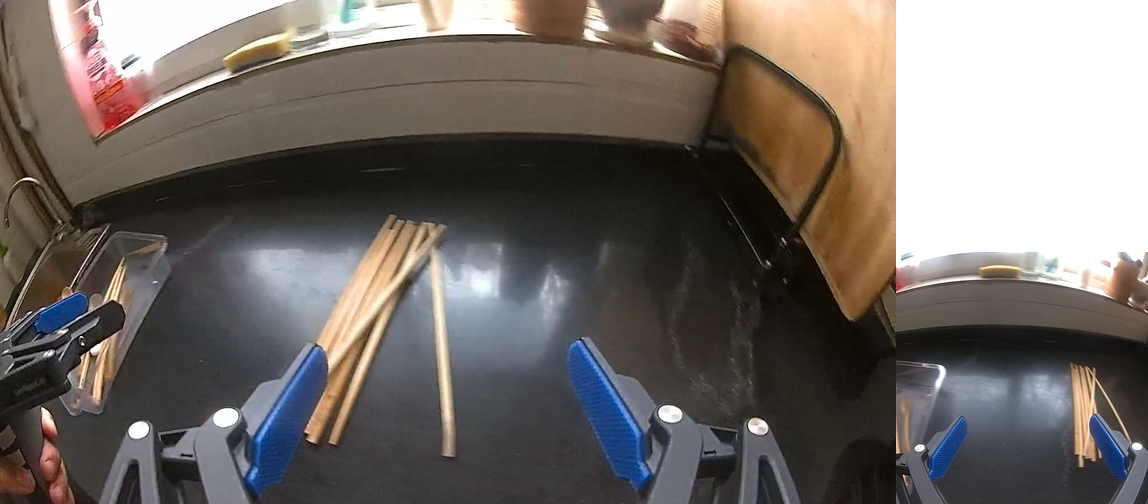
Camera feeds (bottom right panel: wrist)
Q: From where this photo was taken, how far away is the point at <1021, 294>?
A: 34.7 centimetres
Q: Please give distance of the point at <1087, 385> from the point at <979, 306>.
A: 33.9 centimetres
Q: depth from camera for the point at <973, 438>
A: 22.8 centimetres
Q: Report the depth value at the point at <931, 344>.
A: 38.2 centimetres
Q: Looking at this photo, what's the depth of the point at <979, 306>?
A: 35.8 centimetres
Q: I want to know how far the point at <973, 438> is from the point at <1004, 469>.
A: 7.1 centimetres
